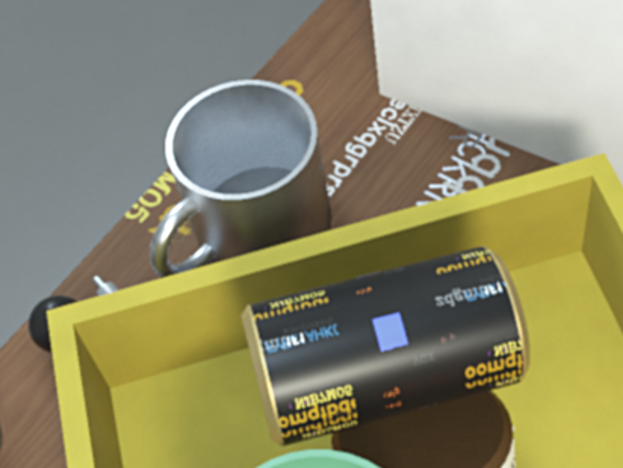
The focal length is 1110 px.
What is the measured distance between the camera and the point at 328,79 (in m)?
0.733

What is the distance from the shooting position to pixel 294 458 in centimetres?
49.0

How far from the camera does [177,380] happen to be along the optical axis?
2.026 feet

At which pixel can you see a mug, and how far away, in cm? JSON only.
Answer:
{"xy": [236, 159], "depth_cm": 68.1}

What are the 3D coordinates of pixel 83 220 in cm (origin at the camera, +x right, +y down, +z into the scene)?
(-36.8, -2.2, 181.1)

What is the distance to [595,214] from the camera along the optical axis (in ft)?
1.933

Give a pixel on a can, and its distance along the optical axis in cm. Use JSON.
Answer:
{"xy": [386, 344], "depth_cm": 48.6}

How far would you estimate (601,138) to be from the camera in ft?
2.077

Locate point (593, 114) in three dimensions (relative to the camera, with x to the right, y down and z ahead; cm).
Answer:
(15.9, -6.7, 62.1)

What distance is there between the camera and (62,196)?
1.844 metres

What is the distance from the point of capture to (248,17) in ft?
6.657

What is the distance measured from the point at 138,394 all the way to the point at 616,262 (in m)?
0.267

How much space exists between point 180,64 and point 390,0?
1.380 meters

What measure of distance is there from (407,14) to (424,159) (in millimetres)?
94

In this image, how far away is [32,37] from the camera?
2.063m
